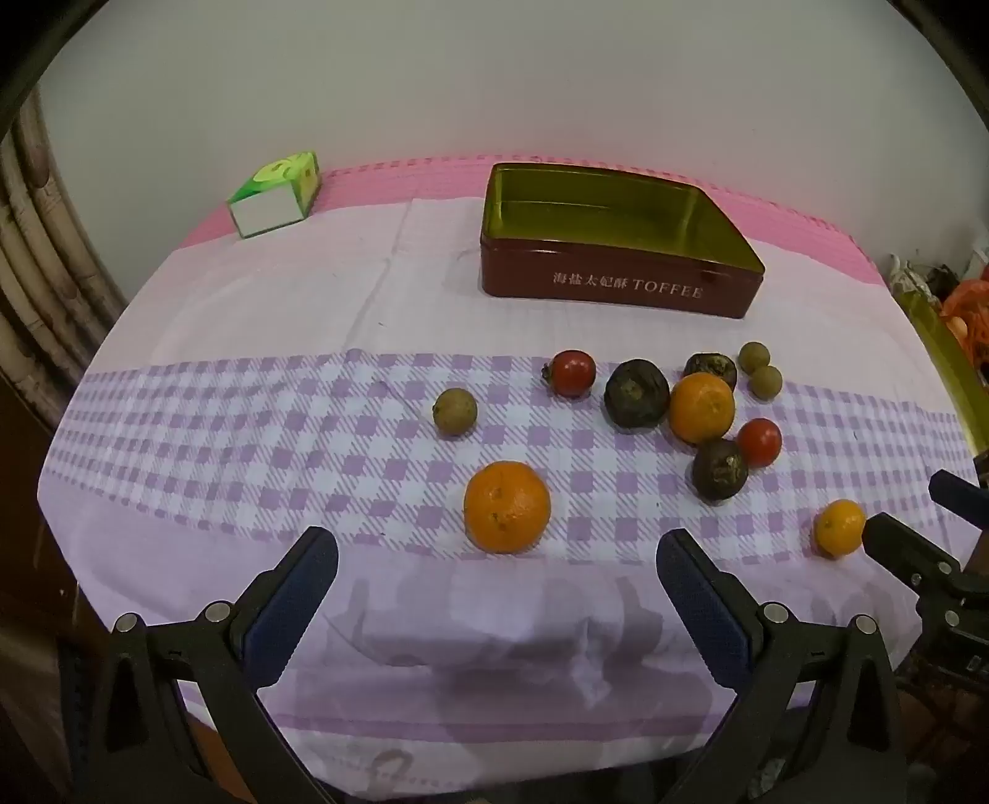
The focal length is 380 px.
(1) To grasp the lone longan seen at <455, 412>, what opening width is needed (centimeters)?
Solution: roughly 2.6 cm
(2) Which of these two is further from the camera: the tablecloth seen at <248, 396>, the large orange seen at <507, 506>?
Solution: The tablecloth sits farther back.
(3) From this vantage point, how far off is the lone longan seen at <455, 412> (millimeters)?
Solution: Its depth is about 203 mm.
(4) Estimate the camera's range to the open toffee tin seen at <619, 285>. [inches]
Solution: Somewhere near 10.4 in.
